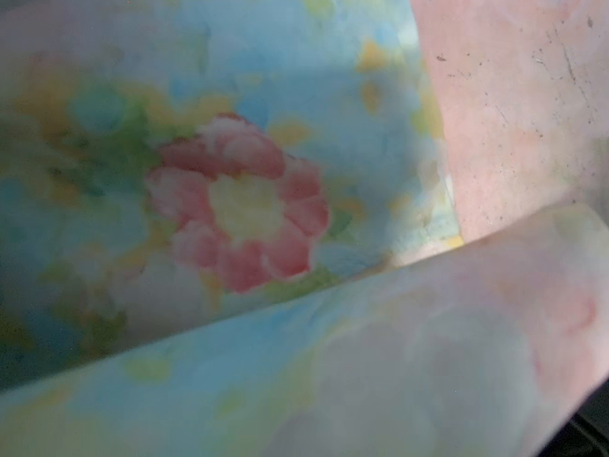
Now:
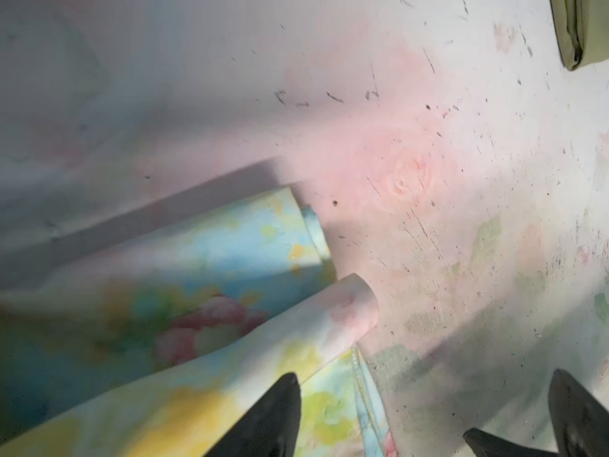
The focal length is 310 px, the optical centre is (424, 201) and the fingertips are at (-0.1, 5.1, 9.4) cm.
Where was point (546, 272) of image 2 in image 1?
out of view
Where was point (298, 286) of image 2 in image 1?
[376, 130]
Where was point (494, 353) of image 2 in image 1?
out of view
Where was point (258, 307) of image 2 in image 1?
[305, 155]
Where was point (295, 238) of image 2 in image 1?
[366, 29]
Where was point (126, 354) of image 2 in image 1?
[105, 200]
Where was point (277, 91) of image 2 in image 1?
out of view
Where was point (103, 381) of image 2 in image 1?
[76, 237]
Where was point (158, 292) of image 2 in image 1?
[121, 92]
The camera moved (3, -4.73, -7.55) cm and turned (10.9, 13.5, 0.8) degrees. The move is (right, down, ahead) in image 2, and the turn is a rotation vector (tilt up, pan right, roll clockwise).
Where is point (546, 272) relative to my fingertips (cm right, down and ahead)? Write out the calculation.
Same point in image 1: out of view, so can't triangulate
Depth by eye ≈ 32.6 cm
Right of the camera ≈ 12.8 cm
Down from the camera ≈ 7.0 cm
Offset = (right, down, depth) - fingertips = (12.8, 7.0, 32.6) - (-0.1, 5.1, 9.4) = (12.9, 1.9, 23.2) cm
Would the fingertips close on that exact spot? no
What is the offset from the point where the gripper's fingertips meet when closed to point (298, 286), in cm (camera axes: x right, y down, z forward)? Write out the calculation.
Same point in image 1: (376, 130)
Lens distortion: small, but non-square pixels can throw off triangulation
Depth by eye ≈ 16.3 cm
Right of the camera ≈ -6.6 cm
Down from the camera ≈ 4.1 cm
Offset = (right, down, depth) - fingertips = (-6.6, 4.1, 16.3) - (-0.1, 5.1, 9.4) = (-6.5, -1.0, 6.9) cm
Would the fingertips close on that exact spot? no
